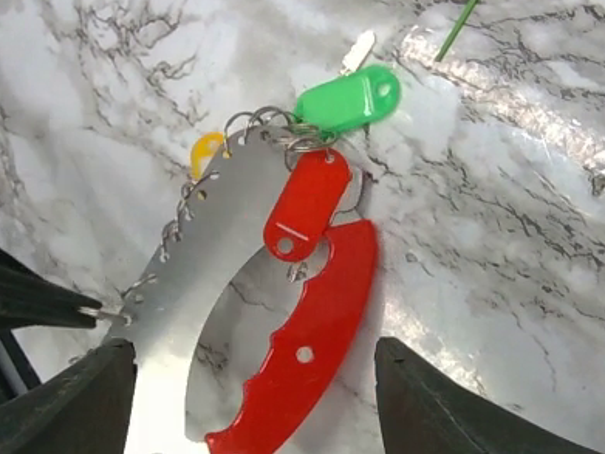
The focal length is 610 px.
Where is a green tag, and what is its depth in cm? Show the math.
Position in the image: (359, 98)
Endpoints: (298, 120), (397, 85)
Size in pixels = √((397 - 298)² + (120 - 85)²) = 105 px
Actual size ≈ 4.4 cm
Depth = focal length × actual size / size in pixels = 610 × 4.4 / 105 = 25.6 cm
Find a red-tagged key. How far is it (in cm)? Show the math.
Position in the image: (300, 214)
Endpoints: (280, 259), (334, 151)
Size in pixels = √((334 - 280)² + (259 - 151)²) = 121 px
Actual size ≈ 4.8 cm
Depth = focal length × actual size / size in pixels = 610 × 4.8 / 121 = 24.2 cm
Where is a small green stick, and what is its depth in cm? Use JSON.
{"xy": [463, 19], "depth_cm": 22.7}
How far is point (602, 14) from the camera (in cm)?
20.0
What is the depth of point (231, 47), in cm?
29.4
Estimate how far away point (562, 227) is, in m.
0.205
